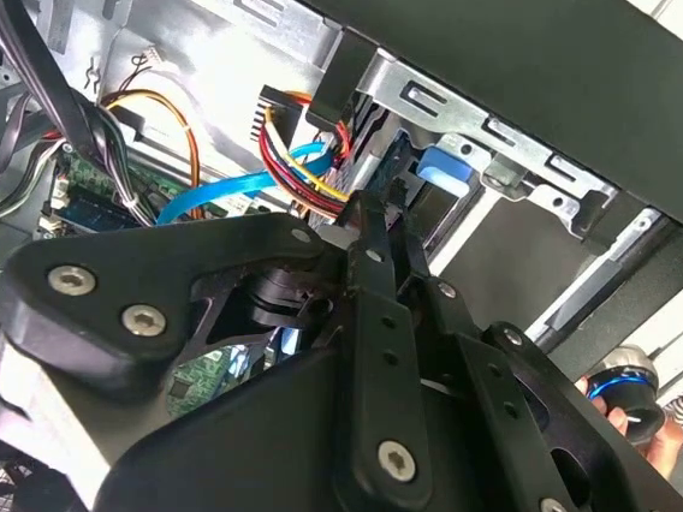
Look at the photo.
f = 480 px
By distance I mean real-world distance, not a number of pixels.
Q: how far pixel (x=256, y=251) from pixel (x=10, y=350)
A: 4.5 centimetres
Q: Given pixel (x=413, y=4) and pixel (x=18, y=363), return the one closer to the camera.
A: pixel (x=18, y=363)
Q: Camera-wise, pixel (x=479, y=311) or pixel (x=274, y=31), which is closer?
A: pixel (x=274, y=31)
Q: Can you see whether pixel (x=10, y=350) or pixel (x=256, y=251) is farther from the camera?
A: pixel (x=256, y=251)
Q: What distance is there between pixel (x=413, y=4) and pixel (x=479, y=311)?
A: 16.8 centimetres
